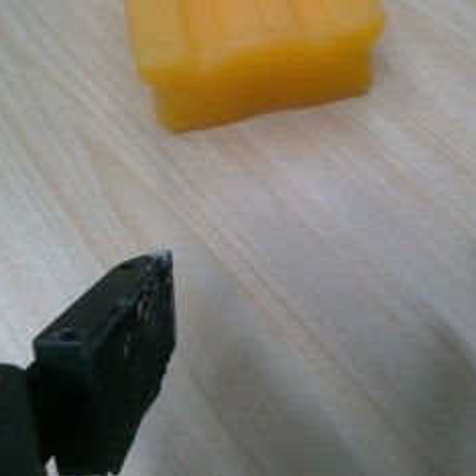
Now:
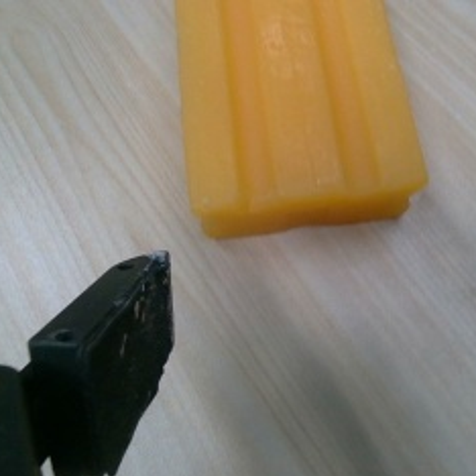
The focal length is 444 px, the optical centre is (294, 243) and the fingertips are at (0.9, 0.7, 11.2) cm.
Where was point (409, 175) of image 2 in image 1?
[363, 14]
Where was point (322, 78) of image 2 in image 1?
out of view
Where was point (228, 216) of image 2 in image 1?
[179, 79]
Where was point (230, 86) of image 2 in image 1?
out of view
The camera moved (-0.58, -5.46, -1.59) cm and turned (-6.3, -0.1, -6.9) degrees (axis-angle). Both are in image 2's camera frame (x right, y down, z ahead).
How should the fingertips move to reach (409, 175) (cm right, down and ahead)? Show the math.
Same point in image 1: (363, 14)
Lens distortion: small
Corrected for the turn = (363, 14) rotated by (6.3, 0.1, 6.9) degrees = (400, -41)
Parallax in y = -41 - 175 = -216 px
Pixels from centre = -41 - 243 = -284 px
Depth = (focal length × move down - pixels from centre × move ahead) / parallax = (444 × (-5.46) - (-284) × (-1.59)) / (-216) = (-2424.24 - 451.56) / (-216) = -2875.8 / (-216) = 13.3 cm
Right of the camera = (x - centre x) × depth / focal length = (409 - 294) × 13.3 / 444 = 3.4 cm
Down from the camera = (y - centre y) × depth / focal length = (175 - 243) × 13.3 / 444 = -2.0 cm
Offset = (right, down, depth) - fingertips = (3.4, -2.0, 13.3) - (0.9, 0.7, 11.2) = (2.5, -2.7, 2.1) cm
Would closing now pinch that exact spot? no
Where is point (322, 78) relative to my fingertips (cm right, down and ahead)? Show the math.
Same point in image 1: out of view, so can't triangulate
Estimated depth ≈ 14.2 cm
Right of the camera = (x - centre x) × depth / focal length = (322 - 294) × 14.2 / 444 = 0.9 cm
Down from the camera = (y - centre y) × depth / focal length = (78 - 243) × 14.2 / 444 = -5.3 cm
Offset = (right, down, depth) - fingertips = (0.9, -5.3, 14.2) - (0.9, 0.7, 11.2) = (0.0, -6.0, 3.0) cm
Would closing now pinch that exact spot? no
